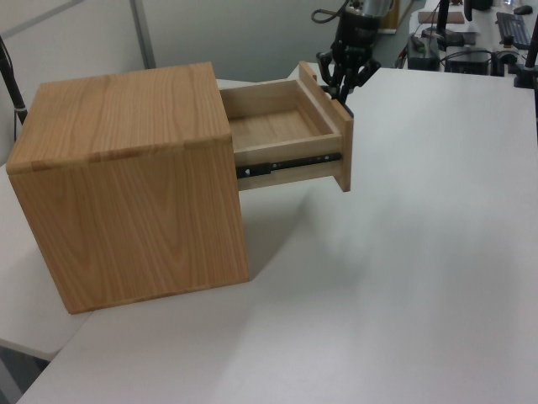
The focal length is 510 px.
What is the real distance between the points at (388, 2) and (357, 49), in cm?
9.8
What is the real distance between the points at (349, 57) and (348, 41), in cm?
3.5
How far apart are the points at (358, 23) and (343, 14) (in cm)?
4.0
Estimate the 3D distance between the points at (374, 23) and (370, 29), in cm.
1.2
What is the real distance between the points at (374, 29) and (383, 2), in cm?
5.1
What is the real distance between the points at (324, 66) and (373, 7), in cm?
13.7
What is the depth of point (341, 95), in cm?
103.4
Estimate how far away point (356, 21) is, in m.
0.922
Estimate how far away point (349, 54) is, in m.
0.975
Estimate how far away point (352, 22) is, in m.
0.925
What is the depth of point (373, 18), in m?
0.929
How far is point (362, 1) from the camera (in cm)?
89.8
